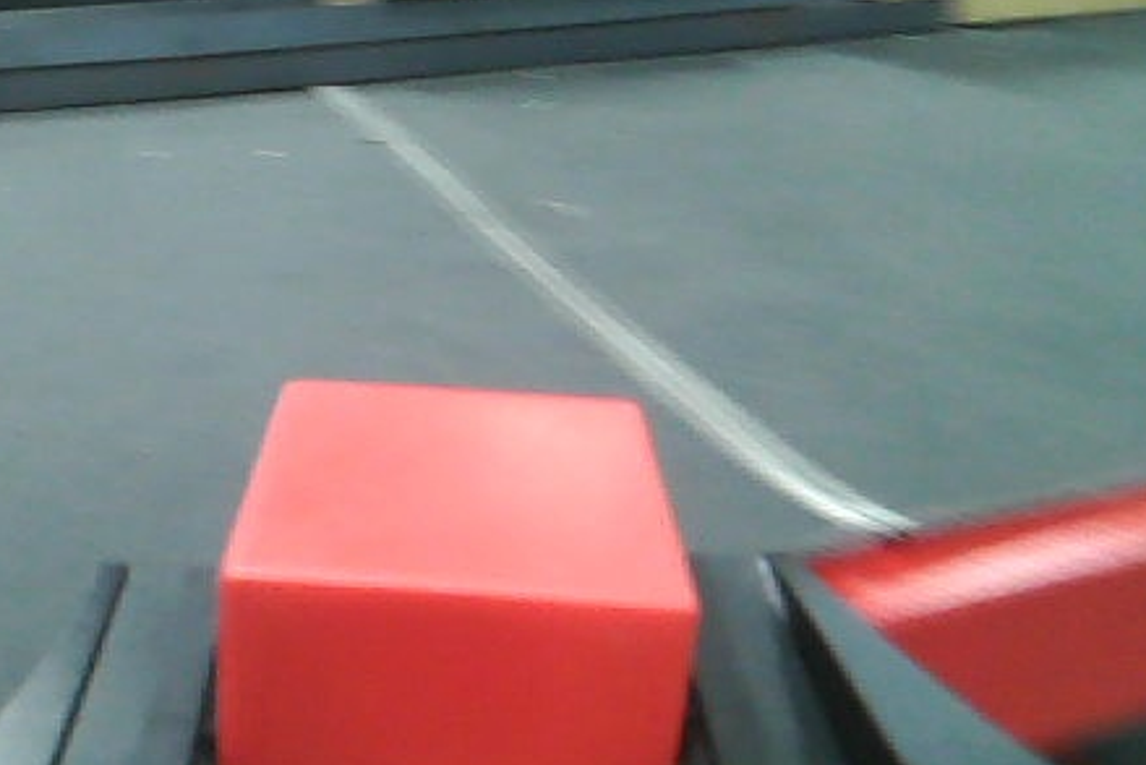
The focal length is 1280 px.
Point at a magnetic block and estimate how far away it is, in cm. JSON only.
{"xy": [460, 612], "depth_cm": 8.8}
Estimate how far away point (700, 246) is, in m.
0.91
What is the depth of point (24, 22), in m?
1.27
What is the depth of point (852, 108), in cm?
124.1
